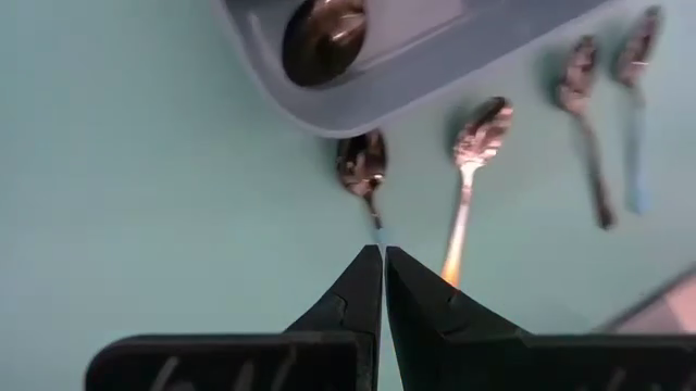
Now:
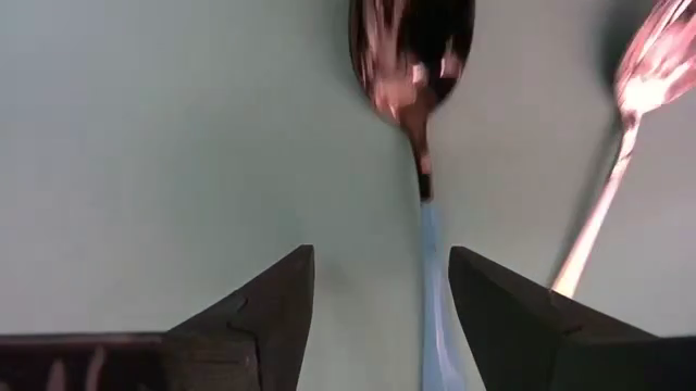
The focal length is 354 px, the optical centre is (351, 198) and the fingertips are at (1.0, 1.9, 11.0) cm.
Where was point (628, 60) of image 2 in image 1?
[458, 146]
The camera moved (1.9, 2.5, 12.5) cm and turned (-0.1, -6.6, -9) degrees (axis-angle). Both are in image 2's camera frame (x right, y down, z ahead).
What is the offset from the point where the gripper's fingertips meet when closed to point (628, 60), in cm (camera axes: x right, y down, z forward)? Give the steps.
Same point in image 1: (458, 146)
Lens distortion: small
With the camera's turn undone = (458, 146) rotated by (0.1, 6.6, 9) degrees = (512, 164)
Disparity in x = 512 − 628 = -116 px
Pixels from centre = 512 − 351 = 161 px
Depth = (focal length × move right − pixels from centre × move ahead) ÷ disparity = (354 × 1.9 − 161 × 12.5) ÷ (-116) = (672.6 − 2012.5) ÷ (-116) = -1339.9 ÷ (-116) = 11.6 cm
Right of the camera = (x − centre x) × depth ÷ focal length = (628 − 351) × 11.6 ÷ 354 = 9.1 cm
Down from the camera = (y − centre y) × depth ÷ focal length = (60 − 198) × 11.6 ÷ 354 = -4.5 cm
From the fingertips = (right, down, depth) − fingertips = (9.1, -4.5, 11.6) − (1.0, 1.9, 11.0) = (8.1, -6.4, 0.6) cm
Would closing now pinch that exact spot? no
